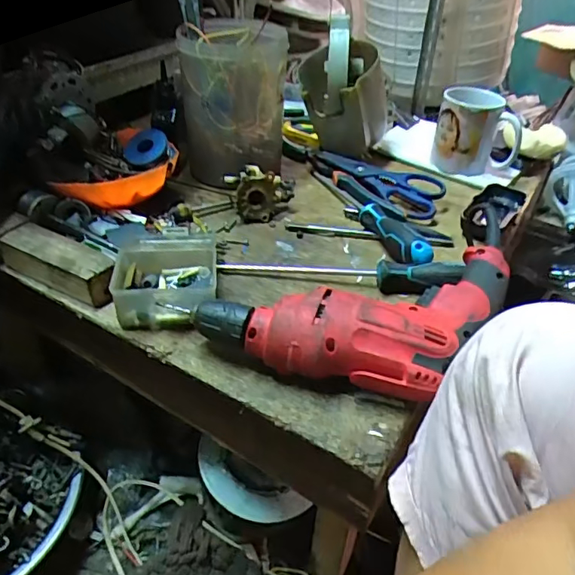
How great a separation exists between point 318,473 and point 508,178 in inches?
20.60

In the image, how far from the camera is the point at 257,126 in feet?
2.09

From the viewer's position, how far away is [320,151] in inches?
28.75

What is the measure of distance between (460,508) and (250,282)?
296 mm

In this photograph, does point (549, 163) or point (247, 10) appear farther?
point (247, 10)

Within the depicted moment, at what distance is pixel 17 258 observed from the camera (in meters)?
0.52

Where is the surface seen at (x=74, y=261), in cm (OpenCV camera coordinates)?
(-20.0, -2.4, 49.5)

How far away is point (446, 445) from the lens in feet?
1.08

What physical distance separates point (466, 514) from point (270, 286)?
0.29m

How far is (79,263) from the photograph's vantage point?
493mm

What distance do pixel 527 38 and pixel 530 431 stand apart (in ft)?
2.83

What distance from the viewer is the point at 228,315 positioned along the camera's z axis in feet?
1.42

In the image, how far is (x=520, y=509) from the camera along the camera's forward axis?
29.9 centimetres

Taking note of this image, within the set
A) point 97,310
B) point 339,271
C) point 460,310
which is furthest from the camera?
point 339,271

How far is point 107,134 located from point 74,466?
16.07 inches

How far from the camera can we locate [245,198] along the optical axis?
2.019 feet

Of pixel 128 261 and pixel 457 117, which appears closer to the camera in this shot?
pixel 128 261

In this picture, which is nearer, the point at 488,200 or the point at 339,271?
the point at 339,271

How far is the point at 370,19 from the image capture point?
918mm

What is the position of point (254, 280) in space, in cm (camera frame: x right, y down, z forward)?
(-3.4, -0.7, 54.1)

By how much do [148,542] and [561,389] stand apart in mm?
571

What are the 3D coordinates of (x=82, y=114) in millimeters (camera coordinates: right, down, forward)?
(-216, -182, 555)

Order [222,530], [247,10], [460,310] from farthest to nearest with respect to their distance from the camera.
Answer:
[247,10] > [222,530] > [460,310]
